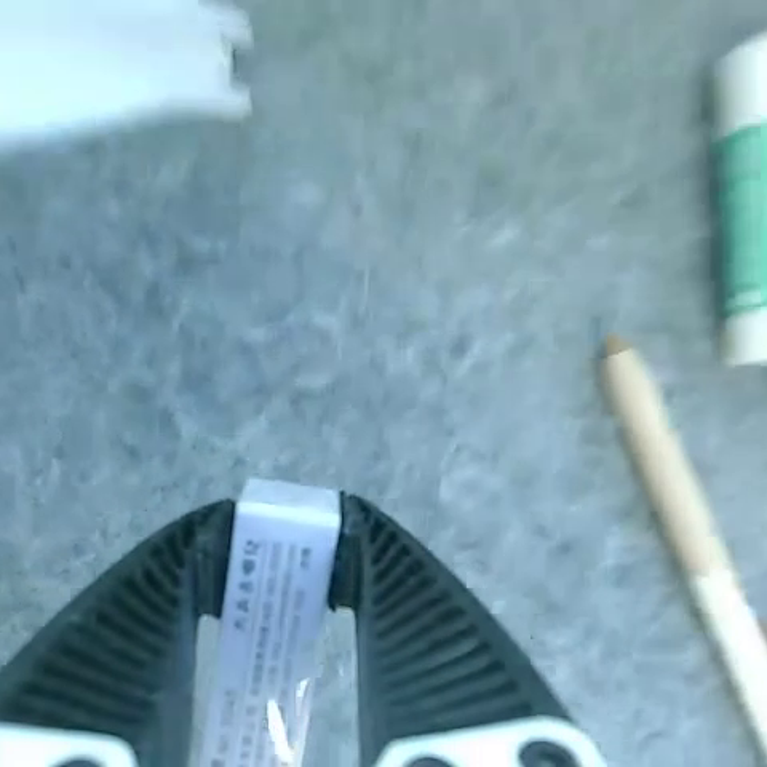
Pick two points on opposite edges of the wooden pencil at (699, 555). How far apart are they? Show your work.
Physical size ≈ 1.3 cm
Endpoints: (678, 564), (724, 545)
Size in pixels = sqrt((724 - 678)^2 + (564 - 545)^2) = 50 px
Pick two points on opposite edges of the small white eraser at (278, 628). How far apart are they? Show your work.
Physical size ≈ 1.5 cm
Endpoints: (221, 620), (316, 634)
Size in pixels = sqrt((316 - 221)^2 + (634 - 620)^2) = 96 px
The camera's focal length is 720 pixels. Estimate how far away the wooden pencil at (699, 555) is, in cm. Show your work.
Depth = focal length * physical size / size in pixels = 720 * 1.3 / 50 = 18.7 cm
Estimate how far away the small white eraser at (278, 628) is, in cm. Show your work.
Depth = focal length * physical size / size in pixels = 720 * 1.5 / 96 = 11.2 cm
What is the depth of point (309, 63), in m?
0.21
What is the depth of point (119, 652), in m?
0.09
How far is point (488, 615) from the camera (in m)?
0.10
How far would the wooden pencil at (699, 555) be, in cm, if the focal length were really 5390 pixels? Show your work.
Depth = focal length * physical size / size in pixels = 5390 * 1.3 / 50 = 140.1 cm
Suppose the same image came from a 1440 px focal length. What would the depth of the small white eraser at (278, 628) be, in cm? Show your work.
Depth = focal length * physical size / size in pixels = 1440 * 1.5 / 96 = 22.5 cm
